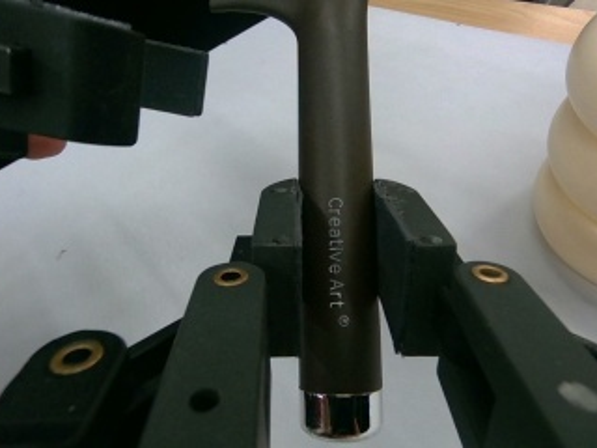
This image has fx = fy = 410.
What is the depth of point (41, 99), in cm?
7.4
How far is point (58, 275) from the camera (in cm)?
24.9
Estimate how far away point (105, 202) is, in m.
0.286
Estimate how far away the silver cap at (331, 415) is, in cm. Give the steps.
True size ≈ 1.6 cm
Edges: (303, 415), (379, 415)
Size in pixels = 379 − 303 = 76 px
Depth = focal length × true size / size in pixels = 410 × 1.6 / 76 = 8.6 cm
